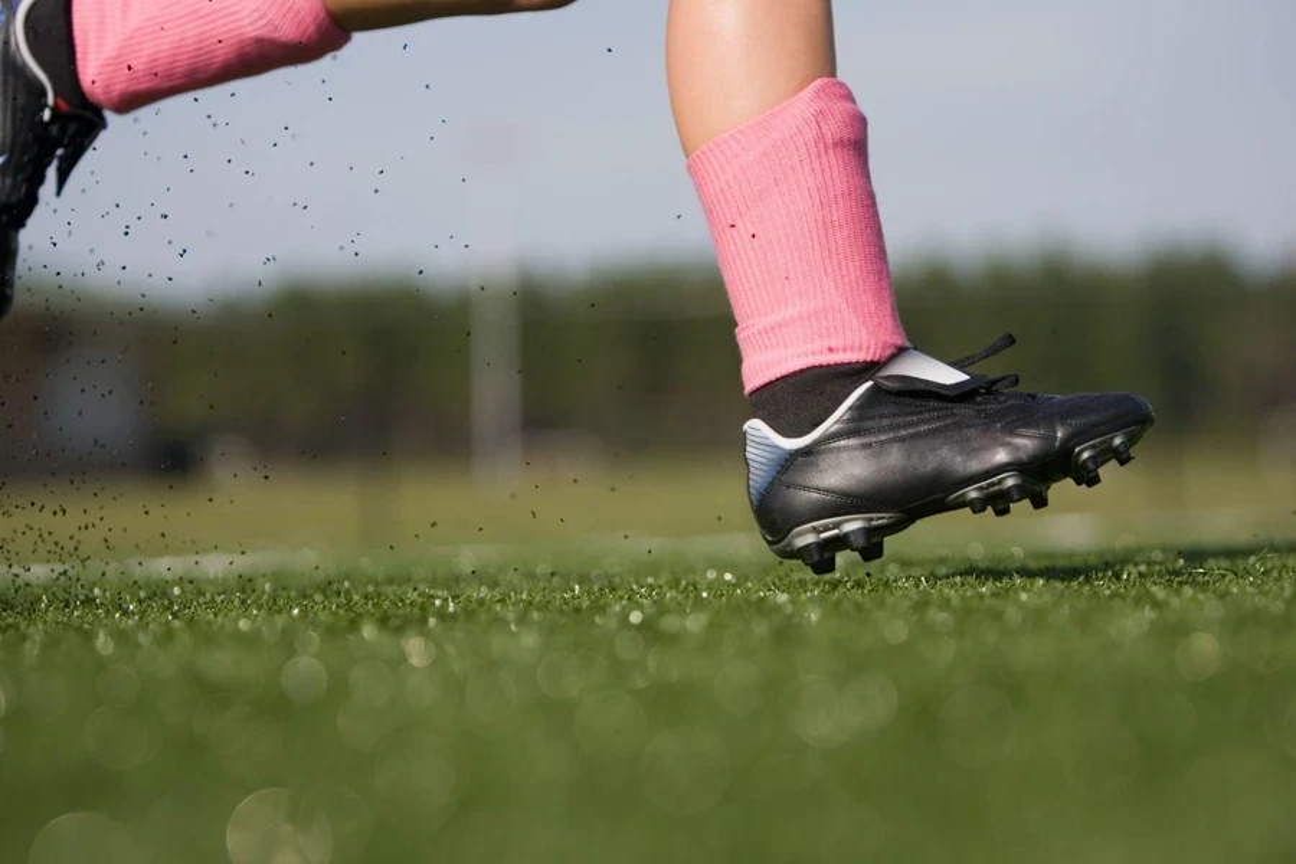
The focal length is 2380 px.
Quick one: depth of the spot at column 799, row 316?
Approx. 1.53 metres.
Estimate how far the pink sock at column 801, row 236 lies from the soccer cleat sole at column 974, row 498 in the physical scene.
Approx. 0.20 metres.
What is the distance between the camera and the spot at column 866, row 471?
Approx. 1.50 metres.
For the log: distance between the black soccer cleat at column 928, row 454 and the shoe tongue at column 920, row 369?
Approx. 0.07 metres.
